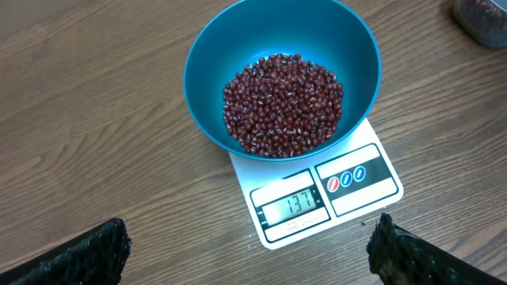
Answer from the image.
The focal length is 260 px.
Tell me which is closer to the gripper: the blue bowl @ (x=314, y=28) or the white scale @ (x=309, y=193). The white scale.
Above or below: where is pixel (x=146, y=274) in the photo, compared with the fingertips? Below.
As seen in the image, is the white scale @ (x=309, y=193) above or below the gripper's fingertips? Above.
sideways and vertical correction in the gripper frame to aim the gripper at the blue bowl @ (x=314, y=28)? 6.1 cm to the right / 6.3 cm up.
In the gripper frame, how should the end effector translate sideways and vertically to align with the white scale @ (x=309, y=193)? 5.7 cm to the right / 9.0 cm down.
